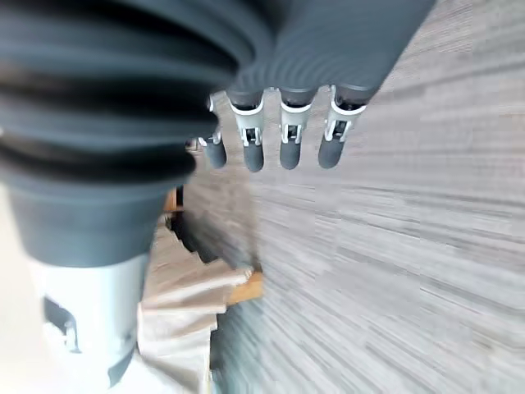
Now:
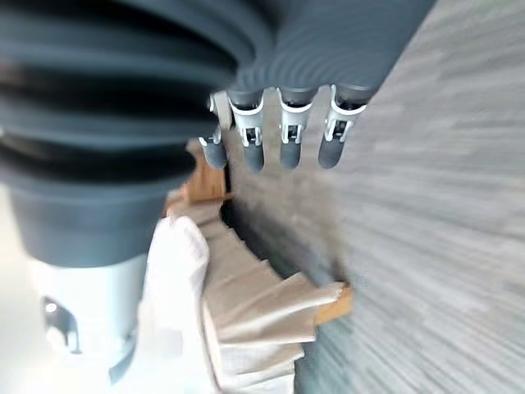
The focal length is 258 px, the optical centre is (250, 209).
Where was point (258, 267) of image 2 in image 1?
[190, 257]
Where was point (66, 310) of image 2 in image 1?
on the gripper
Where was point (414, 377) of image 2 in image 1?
[297, 337]
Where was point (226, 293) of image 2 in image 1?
[158, 274]
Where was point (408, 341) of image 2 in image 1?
[294, 307]
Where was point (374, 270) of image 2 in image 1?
[276, 255]
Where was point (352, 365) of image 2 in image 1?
[262, 343]
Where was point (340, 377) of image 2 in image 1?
[254, 357]
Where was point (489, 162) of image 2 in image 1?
hidden
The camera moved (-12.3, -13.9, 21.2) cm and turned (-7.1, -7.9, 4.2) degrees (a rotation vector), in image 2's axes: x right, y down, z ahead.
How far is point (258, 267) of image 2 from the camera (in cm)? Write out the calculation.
Same point in image 1: (190, 257)
Lens distortion: small
Without the rotation = (190, 257) rotated by (7.1, 7.9, -4.2) degrees = (230, 227)
Shift in y = 227 - 267 = -40 px
Pixels from centre = 227 - 209 = 18 px
Depth = (focal length · move down - pixels from centre · move ahead) / shift = (258 · (-13.9) - 18 · 21.2) / (-40) = (-3586.2 - 381.6) / (-40) = -3967.8 / (-40) = 99.2 cm
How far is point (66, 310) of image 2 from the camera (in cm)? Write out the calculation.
Same point in image 1: it moves with the camera, so can't triangulate
Depth by eye ≈ 10.2 cm
